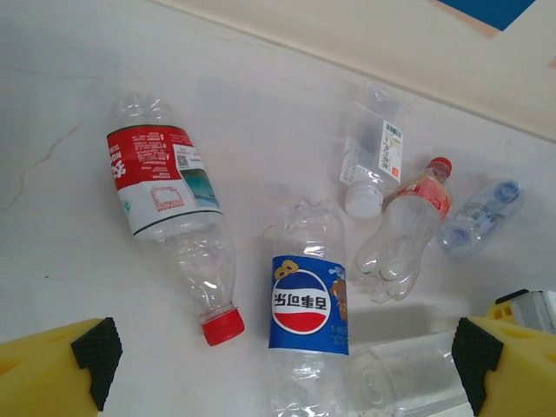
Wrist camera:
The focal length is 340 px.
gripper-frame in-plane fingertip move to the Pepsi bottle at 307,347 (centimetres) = right 2.0 and down 13.9
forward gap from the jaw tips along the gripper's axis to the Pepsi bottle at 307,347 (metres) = 0.122
